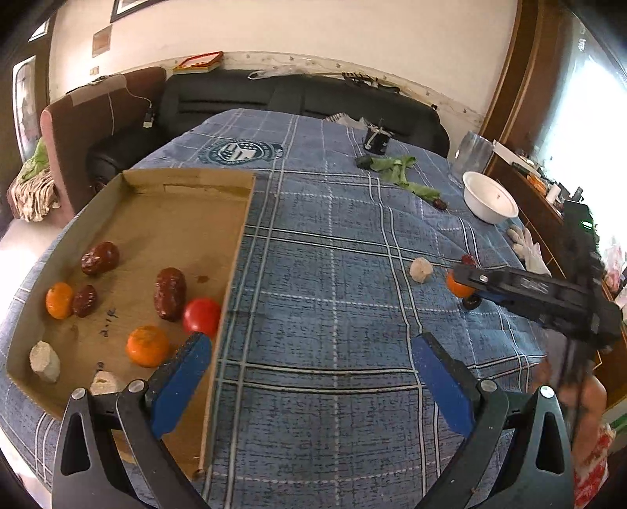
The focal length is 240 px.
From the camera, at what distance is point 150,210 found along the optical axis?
245 mm

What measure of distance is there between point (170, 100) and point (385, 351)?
5.624 feet

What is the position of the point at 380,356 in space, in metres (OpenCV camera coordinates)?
(0.056, 0.077, 0.184)

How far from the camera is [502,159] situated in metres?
0.825

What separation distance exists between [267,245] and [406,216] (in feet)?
0.645

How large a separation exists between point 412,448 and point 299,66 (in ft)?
5.212

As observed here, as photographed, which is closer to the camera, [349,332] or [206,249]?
[349,332]

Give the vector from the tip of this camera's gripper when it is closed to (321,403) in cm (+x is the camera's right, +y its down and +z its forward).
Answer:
(0.7, 6.5, 2.0)

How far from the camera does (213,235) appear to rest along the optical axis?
0.776 ft

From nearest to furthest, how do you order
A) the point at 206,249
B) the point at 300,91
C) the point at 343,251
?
1. the point at 206,249
2. the point at 343,251
3. the point at 300,91

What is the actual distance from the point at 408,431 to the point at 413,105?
146.8 centimetres

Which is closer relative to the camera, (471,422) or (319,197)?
(471,422)

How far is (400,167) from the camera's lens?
0.465 metres

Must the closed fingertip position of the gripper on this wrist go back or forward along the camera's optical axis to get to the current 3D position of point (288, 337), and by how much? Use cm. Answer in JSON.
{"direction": "forward", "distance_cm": 5.3}

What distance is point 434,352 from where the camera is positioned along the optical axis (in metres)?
0.086

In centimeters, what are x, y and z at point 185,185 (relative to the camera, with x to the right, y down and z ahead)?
(-16.3, -10.1, 26.9)

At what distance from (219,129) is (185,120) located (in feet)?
3.415

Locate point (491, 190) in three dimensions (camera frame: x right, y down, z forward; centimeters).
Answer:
(41.5, -16.9, 42.5)

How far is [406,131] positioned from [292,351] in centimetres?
137.9

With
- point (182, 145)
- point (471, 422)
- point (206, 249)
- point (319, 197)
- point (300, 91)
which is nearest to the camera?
point (471, 422)

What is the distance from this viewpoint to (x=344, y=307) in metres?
0.212

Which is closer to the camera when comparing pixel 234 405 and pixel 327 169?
pixel 234 405

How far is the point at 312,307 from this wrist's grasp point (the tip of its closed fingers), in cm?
7.6

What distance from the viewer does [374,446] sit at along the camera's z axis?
0.132m

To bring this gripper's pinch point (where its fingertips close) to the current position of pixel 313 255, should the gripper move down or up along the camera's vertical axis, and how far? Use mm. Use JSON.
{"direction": "up", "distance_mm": 43}

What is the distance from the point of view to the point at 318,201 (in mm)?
305

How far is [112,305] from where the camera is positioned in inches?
6.14
